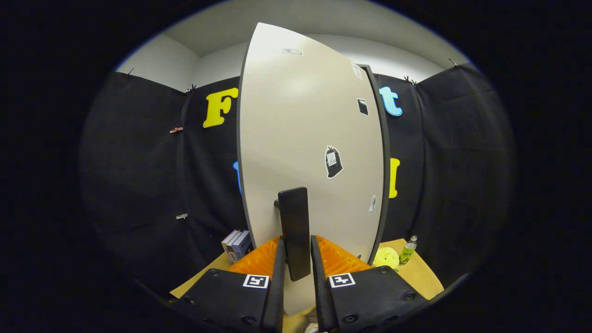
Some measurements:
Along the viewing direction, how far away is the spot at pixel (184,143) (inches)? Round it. Roughly 31in
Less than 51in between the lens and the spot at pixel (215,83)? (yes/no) Yes
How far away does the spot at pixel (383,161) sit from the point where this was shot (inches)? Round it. Roughly 14in
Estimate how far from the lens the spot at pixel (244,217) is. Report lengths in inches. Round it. Roughly 34in
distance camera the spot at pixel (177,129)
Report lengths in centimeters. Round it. Roughly 73cm
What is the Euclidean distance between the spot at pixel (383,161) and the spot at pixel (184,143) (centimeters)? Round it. Roughly 109cm
